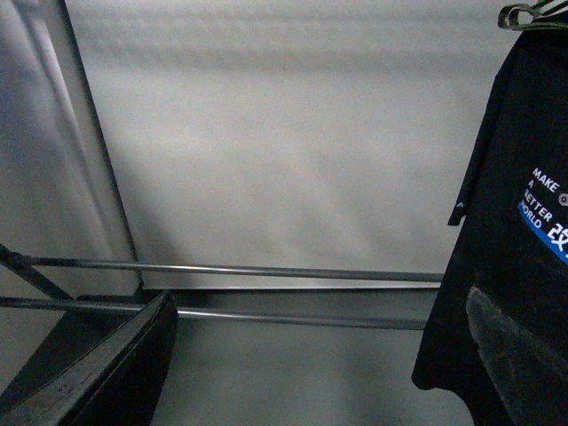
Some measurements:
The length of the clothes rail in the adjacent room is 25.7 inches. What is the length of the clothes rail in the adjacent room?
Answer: 25.7 inches
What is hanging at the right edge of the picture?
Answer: It is a piece of black fabric with printed lettering, which appears to be a garment.
Depth to the spot at pixel (484,285), please. [millimeters] Number only.
Answer: 633
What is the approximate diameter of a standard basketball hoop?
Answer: A standard basketball hoop has an inner diameter of approximately 45.7 centimetres, or 18 inches.
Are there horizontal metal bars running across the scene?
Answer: Yes, horizontal metal bars run across the scene.
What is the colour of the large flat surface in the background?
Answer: Light grey
